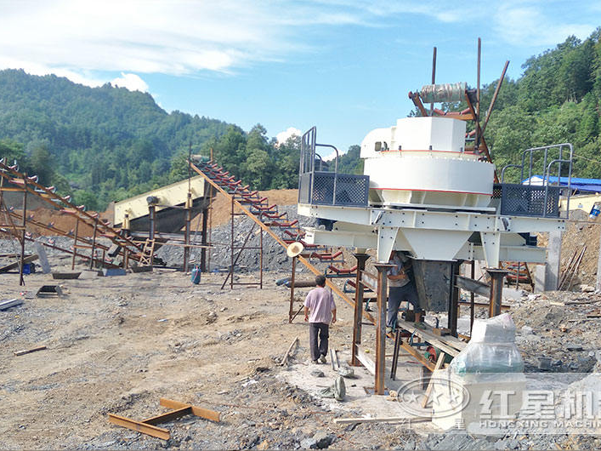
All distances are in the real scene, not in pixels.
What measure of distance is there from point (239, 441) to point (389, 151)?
163 inches

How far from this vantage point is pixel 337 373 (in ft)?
26.5

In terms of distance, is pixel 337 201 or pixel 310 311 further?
pixel 310 311

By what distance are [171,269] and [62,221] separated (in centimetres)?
2193

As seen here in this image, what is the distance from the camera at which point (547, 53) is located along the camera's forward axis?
77.8 m

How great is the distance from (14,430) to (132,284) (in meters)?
12.2

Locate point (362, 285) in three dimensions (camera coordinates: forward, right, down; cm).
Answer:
(842, 101, 98)

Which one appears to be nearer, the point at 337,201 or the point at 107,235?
the point at 337,201

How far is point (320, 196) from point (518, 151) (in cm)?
3671

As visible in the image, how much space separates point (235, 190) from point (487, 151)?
36.4ft

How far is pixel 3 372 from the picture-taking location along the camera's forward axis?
881 centimetres

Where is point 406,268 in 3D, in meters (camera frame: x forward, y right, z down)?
(7.89, 1.62, 0.66)

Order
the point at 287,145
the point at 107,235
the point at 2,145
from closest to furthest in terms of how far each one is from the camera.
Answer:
the point at 107,235
the point at 2,145
the point at 287,145

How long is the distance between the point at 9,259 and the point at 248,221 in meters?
11.0

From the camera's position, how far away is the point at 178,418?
6412 mm

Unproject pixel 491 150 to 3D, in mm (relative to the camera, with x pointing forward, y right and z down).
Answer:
(38972, 14431, -5674)

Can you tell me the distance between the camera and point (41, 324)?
12205 mm

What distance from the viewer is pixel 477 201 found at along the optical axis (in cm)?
694

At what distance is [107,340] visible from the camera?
11119 mm

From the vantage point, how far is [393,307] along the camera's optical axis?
27.0ft

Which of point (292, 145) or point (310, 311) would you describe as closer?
point (310, 311)

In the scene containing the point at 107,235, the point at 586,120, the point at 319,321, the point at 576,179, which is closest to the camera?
the point at 319,321

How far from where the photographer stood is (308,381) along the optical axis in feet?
25.1
